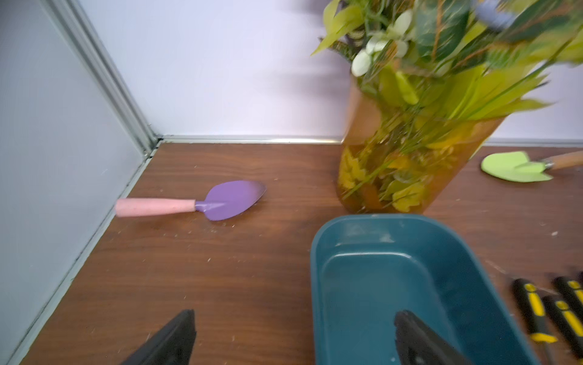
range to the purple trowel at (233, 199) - 33.1 cm
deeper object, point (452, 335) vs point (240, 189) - Point (240, 189)
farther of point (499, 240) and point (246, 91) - Point (246, 91)
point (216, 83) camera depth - 39.6 cm
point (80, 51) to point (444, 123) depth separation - 13.6 cm
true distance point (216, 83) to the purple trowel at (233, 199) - 22.5 cm
